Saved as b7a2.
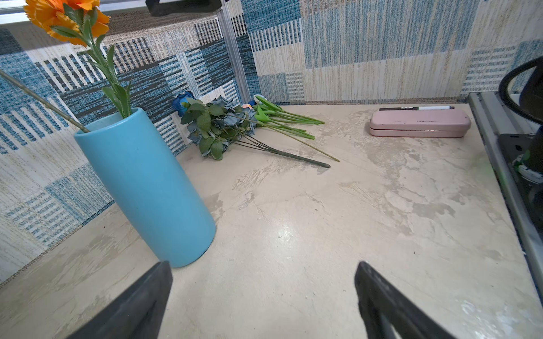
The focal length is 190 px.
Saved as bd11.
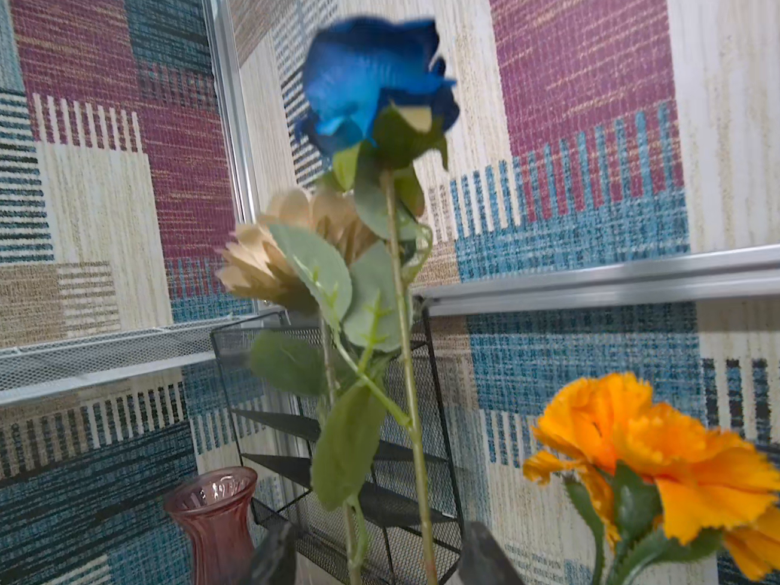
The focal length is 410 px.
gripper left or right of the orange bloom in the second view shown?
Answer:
left
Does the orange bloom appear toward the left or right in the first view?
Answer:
left
